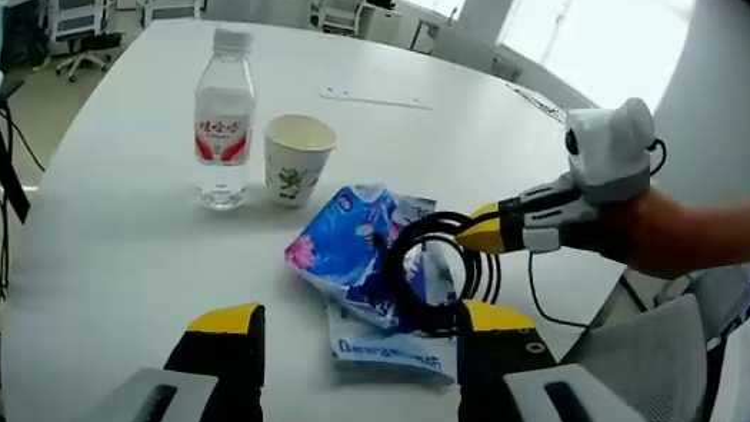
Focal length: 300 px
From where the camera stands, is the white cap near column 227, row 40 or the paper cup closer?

The white cap.

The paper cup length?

9.1 cm.

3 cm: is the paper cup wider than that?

Yep.

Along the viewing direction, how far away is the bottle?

21.2 cm.

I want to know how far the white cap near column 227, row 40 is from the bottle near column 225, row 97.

4.5 cm.

